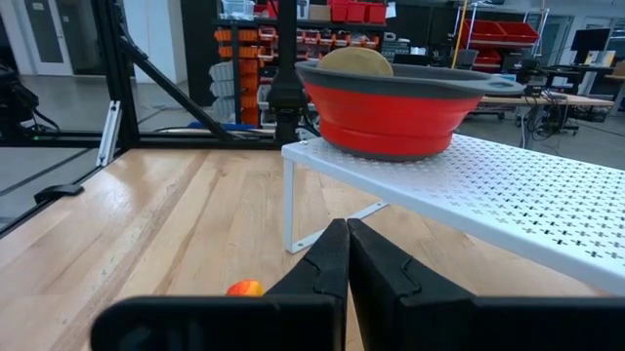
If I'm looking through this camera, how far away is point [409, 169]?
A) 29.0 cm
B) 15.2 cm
A)
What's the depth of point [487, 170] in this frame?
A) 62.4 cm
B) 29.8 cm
B)
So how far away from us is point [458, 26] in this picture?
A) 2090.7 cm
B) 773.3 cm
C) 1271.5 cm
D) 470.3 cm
D)
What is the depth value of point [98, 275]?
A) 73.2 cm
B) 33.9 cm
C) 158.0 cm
B)
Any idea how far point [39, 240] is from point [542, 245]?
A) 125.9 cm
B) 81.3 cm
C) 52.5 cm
C)
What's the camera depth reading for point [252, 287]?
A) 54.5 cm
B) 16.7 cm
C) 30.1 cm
C)
